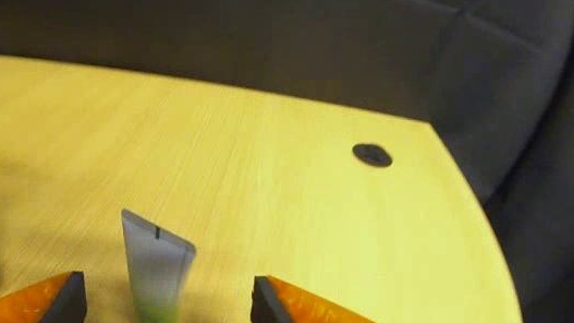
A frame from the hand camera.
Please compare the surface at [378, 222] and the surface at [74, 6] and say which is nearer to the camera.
The surface at [378, 222].
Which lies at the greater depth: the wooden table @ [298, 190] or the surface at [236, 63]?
The surface at [236, 63].
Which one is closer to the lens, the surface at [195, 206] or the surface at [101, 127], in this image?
The surface at [195, 206].
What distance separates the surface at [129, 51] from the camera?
About 503 mm.
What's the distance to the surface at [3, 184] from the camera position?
About 258 mm.
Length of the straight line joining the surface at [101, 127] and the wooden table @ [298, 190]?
About 254 mm.
